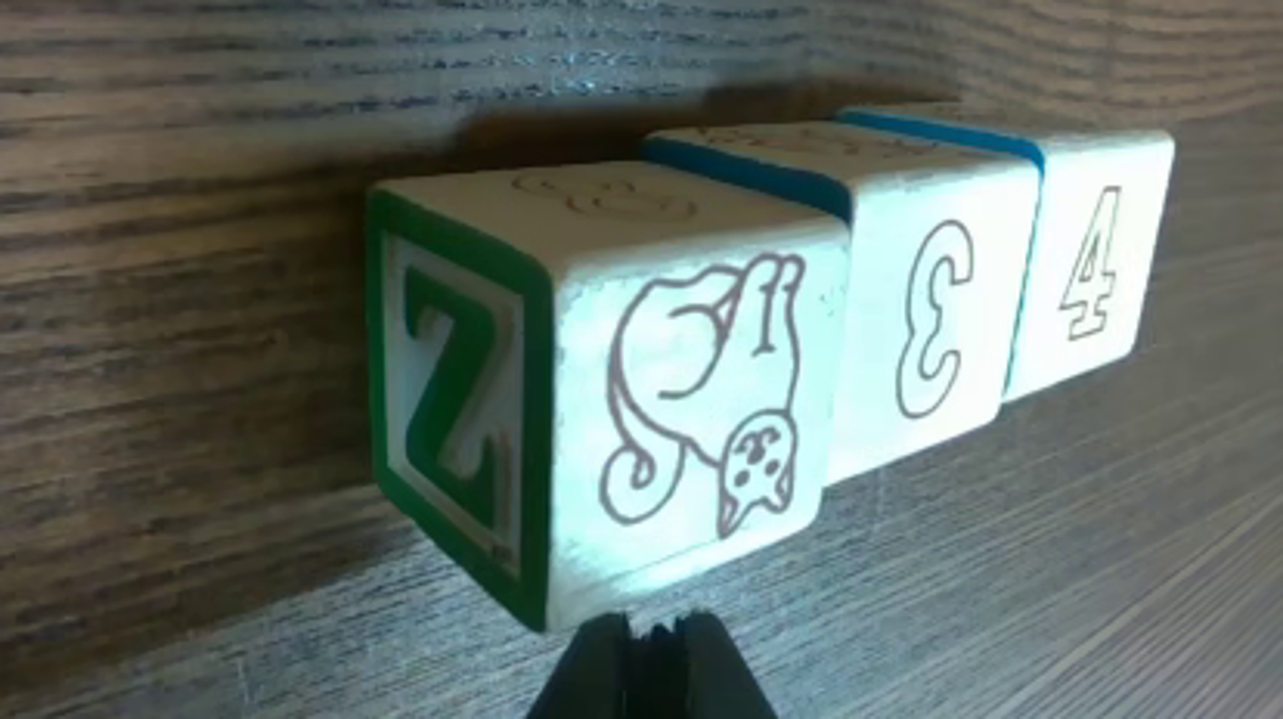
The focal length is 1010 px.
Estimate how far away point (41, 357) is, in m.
0.075
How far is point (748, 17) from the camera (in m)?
0.112
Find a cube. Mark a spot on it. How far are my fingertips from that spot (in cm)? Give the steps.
Where the fingertips would meet: pixel (655, 666), depth: about 9.5 cm
Cube: pixel (602, 295), depth: about 6.8 cm
Ahead = object depth - fingertip depth = 6.8 - 9.5 = -2.7 cm
Right of the fingertips: about -0.3 cm
Down from the fingertips: about -3.5 cm
Total distance = sqrt(ahead^2 + right^2 + down^2) = sqrt((-2.7)^2 + (-0.3)^2 + (-3.5)^2) = 4.4 cm
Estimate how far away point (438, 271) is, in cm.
7.7
